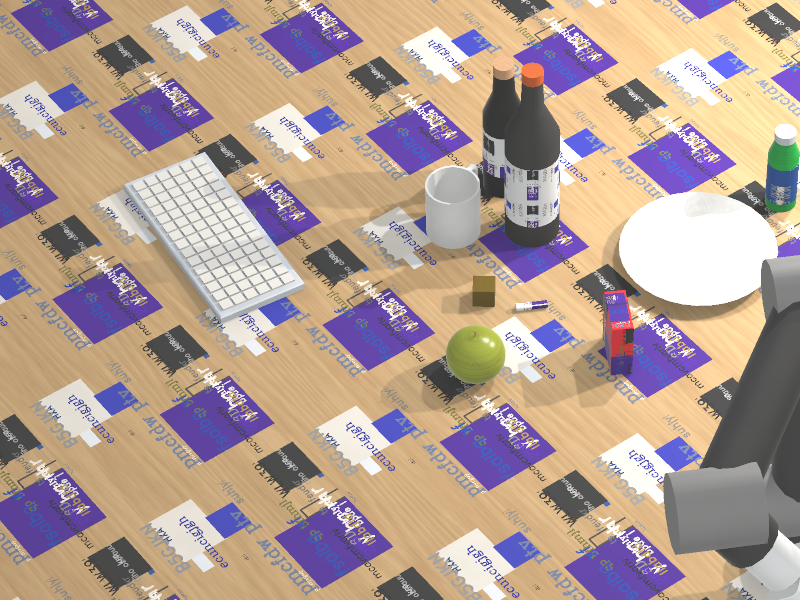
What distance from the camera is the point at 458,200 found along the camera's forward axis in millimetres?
4957

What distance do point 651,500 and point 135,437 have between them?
0.689 metres

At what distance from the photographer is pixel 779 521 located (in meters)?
4.406

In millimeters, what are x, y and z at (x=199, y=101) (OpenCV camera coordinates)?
(-291, -288, 5141)

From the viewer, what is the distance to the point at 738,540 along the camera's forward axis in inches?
158.39

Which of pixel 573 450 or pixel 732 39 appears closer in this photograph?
pixel 573 450

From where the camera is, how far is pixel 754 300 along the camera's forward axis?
15.889ft

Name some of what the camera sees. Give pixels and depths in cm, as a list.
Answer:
- keyboard (213, 237): 492.7 cm
- mug (453, 206): 486.3 cm

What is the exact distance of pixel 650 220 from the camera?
194.25 inches

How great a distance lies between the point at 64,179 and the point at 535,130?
2.337 ft

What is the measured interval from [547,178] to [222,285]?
46.9cm

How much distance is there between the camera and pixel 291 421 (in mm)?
4713

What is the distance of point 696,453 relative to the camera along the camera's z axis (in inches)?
183.35

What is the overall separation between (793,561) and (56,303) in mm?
1252

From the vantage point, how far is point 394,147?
5.065 m

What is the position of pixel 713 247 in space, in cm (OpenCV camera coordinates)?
(43.5, -7.3, 490.8)
